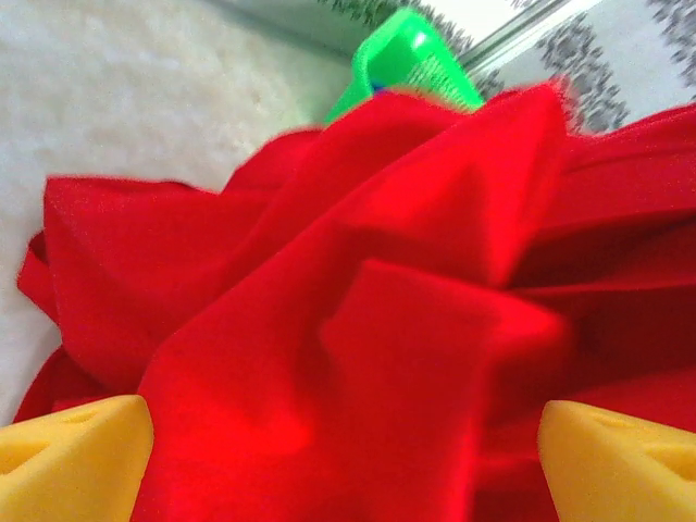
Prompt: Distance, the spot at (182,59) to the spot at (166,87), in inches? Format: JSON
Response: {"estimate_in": 1.6}

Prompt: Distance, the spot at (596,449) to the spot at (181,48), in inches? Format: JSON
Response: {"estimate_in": 16.3}

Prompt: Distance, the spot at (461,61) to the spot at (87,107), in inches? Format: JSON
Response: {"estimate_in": 23.2}

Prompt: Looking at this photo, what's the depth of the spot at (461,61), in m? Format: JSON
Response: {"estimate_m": 0.693}

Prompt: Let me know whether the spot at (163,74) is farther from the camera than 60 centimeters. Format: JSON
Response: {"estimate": false}

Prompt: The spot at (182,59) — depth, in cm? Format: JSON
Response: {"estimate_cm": 36.9}

